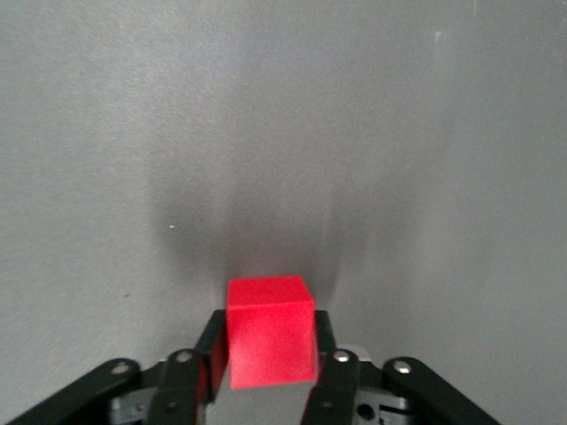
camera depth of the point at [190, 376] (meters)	0.105
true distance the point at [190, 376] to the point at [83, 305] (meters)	0.081
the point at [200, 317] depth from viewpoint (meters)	0.165
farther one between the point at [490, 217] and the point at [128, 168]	point at [490, 217]
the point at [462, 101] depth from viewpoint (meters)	0.176
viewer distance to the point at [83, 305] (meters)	0.155
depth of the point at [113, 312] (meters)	0.158
